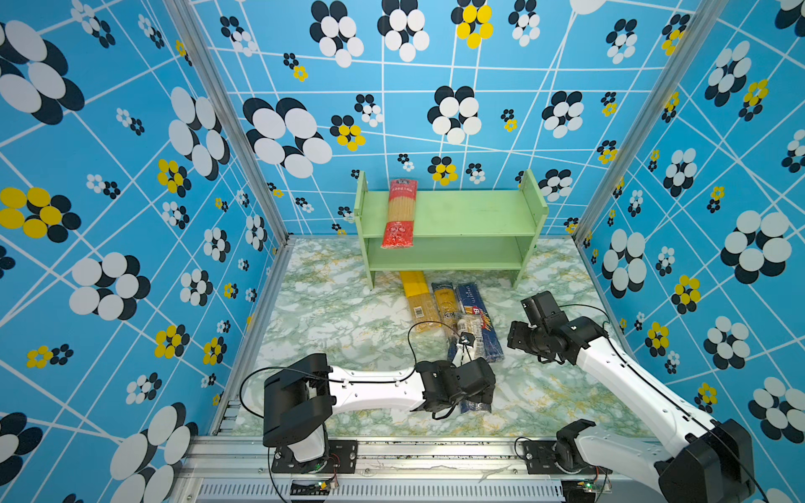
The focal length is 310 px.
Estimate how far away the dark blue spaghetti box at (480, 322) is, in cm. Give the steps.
Endpoints: (460, 283), (499, 362)
Real size ≈ 28.0 cm
Size in pixels = √((499 − 460)² + (362 − 283)²) = 88 px
Depth = focal length × real size ÷ size in pixels = 310 × 28.0 ÷ 88 = 98.6 cm
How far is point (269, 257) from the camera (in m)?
1.18
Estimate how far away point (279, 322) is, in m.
0.99
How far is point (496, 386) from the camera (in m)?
0.86
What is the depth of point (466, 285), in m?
1.04
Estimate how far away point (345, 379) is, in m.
0.47
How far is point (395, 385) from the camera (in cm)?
51.1
